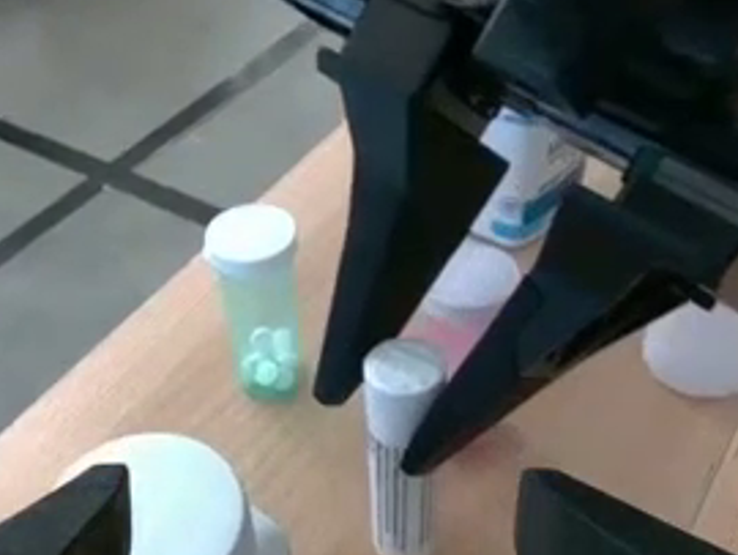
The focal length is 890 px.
Query: Direction in the image for moving the board at (310, 482) to the green-filled vial? Answer up or down. Answer in JSON.
Result: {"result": "up"}
Query: Is the green-filled vial wider than 1 cm in width? Answer in JSON.
Result: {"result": true}
Query: Which horizontal direction should the green-filled vial be moved so that it is in the centre of the image, not off to one side? Answer in JSON.
Result: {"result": "right"}
